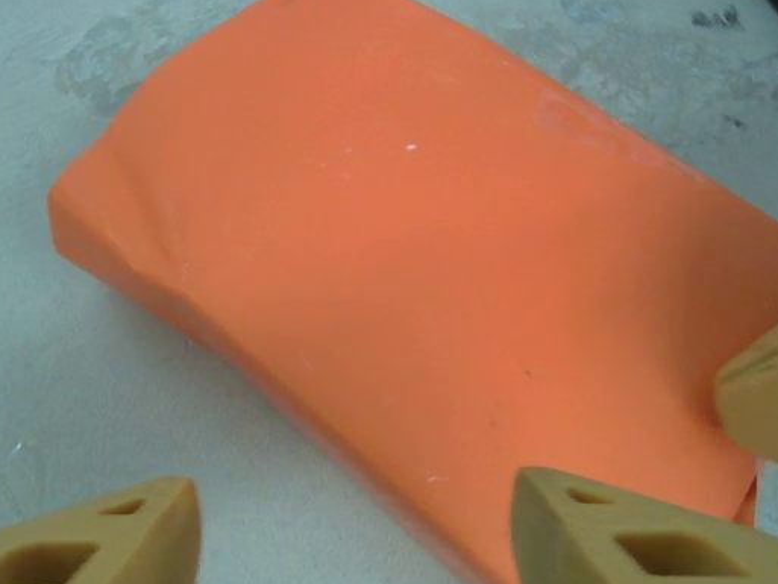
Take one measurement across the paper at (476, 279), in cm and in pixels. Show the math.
Actual size: about 22.6 cm
Edges: (184, 49), (754, 497)
Apparent size = sqrt((754 - 184)^2 + (497 - 49)^2) = 725 px
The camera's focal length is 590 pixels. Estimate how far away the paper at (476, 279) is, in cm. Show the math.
Distance from the camera = focal length * actual size / apparent size = 590 * 22.6 / 725 = 18.4 cm
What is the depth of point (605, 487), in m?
0.082
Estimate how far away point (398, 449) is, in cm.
15.9
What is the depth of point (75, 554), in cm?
7.2
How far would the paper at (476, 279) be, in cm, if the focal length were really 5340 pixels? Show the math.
Distance from the camera = focal length * actual size / apparent size = 5340 * 22.6 / 725 = 166.5 cm
